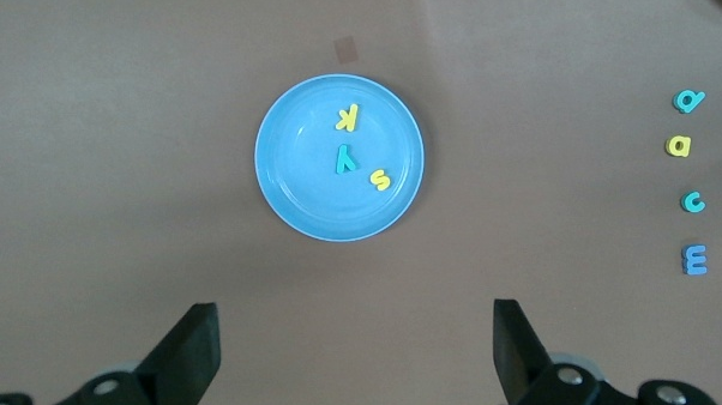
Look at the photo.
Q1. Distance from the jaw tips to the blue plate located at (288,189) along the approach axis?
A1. around 39.6 cm

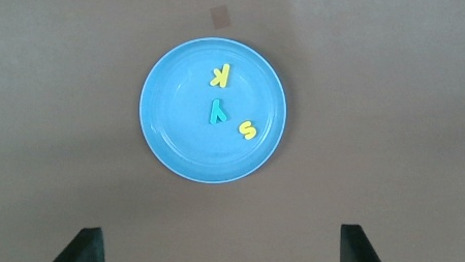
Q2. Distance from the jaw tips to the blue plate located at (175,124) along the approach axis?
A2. around 39.5 cm

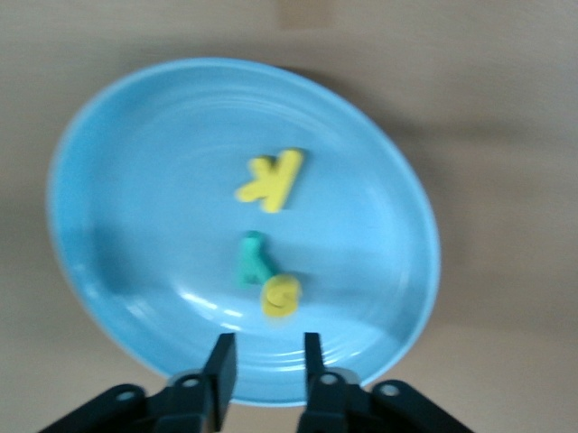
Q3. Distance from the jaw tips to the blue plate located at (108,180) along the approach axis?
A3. around 2.1 cm

